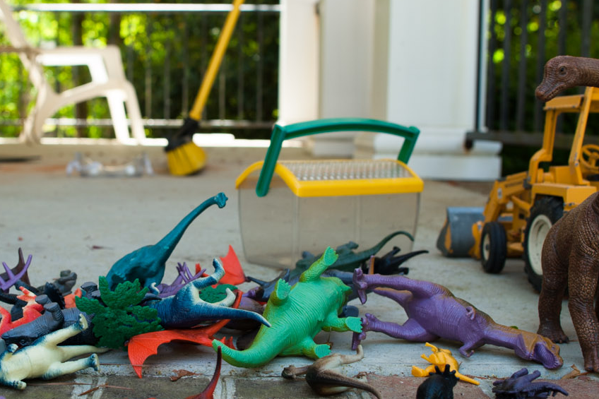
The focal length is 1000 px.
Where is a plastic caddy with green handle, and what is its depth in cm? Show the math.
Position in the image: (325, 195)
Endpoints: (241, 219), (412, 171)
Size in pixels = √((412 − 241)² + (219 − 171)²) = 178 px
True size ≈ 12.8 cm
Distance = focal length × true size / size in pixels = 1000 × 12.8 / 178 = 71.9 cm
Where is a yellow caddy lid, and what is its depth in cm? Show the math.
Position in the image: (341, 176)
Endpoints: (238, 175), (422, 179)
Size in pixels = √((422 − 238)² + (179 − 175)²) = 184 px
True size ≈ 13.2 cm
Distance = focal length × true size / size in pixels = 1000 × 13.2 / 184 = 71.7 cm
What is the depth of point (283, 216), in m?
0.712
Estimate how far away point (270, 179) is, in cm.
69.7
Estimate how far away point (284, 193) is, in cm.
70.5
